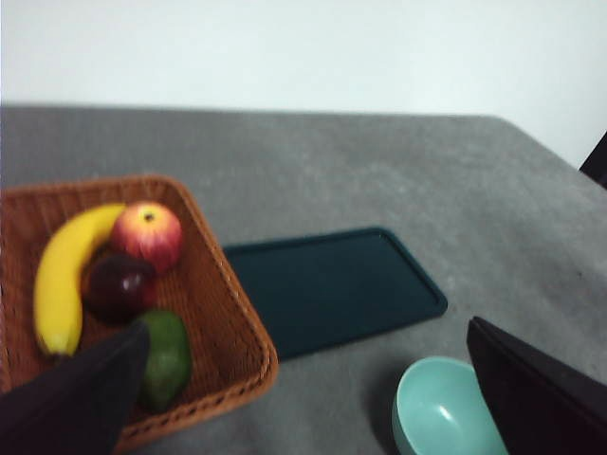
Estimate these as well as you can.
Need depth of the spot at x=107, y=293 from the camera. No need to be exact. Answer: 15 inches
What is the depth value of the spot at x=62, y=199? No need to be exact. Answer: 18 inches
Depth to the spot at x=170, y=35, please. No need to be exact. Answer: 27 inches
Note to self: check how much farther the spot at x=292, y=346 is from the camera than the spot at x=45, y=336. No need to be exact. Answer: 4 inches
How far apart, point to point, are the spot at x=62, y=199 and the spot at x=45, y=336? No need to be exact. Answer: 7 inches
